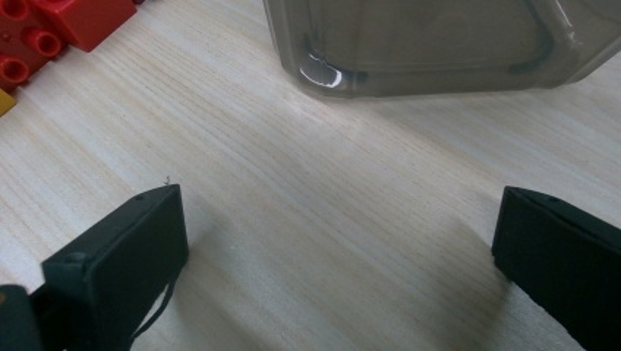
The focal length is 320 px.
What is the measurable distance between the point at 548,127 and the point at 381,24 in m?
0.08

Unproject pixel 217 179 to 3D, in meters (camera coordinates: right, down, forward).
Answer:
(-0.031, 0.001, 0.107)

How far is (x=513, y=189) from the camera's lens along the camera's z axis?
0.08 m

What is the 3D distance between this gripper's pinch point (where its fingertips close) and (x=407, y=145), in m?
0.03

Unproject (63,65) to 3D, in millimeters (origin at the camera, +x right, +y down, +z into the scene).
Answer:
(-102, -46, 131)

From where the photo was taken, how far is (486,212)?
10.2cm

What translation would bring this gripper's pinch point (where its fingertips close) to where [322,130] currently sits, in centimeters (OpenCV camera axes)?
(-0.4, -2.3, 0.4)

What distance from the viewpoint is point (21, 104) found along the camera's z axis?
12.1 cm

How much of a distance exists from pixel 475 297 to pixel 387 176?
0.04 meters

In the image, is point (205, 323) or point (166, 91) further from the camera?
point (166, 91)

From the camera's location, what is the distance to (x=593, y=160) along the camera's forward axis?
0.364 feet

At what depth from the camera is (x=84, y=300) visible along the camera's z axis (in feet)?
0.17

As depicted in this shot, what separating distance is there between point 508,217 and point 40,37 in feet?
0.56

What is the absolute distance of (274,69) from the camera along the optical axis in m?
0.13

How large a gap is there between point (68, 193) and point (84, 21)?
2.83 inches

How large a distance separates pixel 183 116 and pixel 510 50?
136 millimetres

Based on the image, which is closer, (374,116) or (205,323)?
(205,323)

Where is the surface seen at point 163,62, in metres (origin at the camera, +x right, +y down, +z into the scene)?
(-0.061, -0.047, 0.132)

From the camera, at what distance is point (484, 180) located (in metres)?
0.11

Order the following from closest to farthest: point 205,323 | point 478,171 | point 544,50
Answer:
1. point 205,323
2. point 478,171
3. point 544,50

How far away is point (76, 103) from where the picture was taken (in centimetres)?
12.2

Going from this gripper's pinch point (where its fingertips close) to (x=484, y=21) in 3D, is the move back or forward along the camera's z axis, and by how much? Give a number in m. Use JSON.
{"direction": "forward", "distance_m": 0.029}

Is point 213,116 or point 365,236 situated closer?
point 365,236

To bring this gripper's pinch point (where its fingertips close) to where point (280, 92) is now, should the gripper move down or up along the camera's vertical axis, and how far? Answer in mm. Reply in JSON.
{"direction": "up", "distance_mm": 39}

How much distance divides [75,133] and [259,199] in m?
0.07

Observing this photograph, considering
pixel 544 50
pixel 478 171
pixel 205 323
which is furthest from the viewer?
pixel 544 50

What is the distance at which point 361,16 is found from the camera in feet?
0.46
